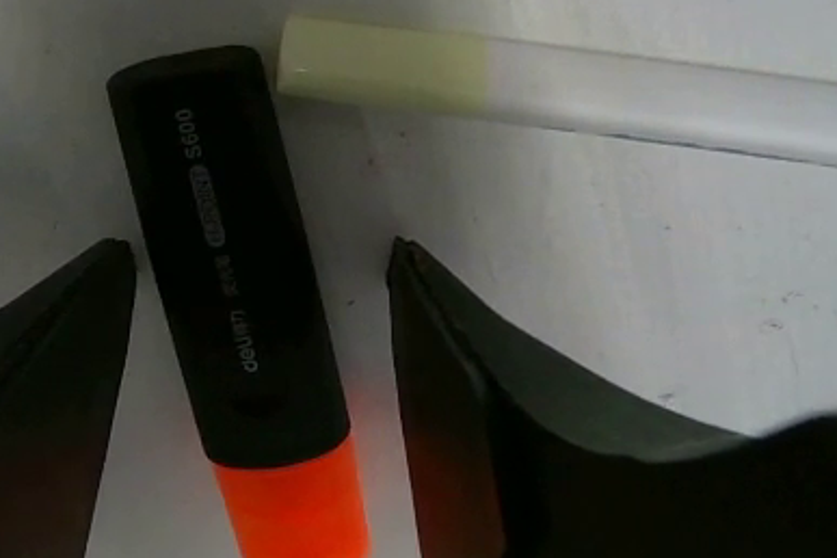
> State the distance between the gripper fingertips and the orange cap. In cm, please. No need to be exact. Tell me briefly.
Around 5 cm, I'd say.
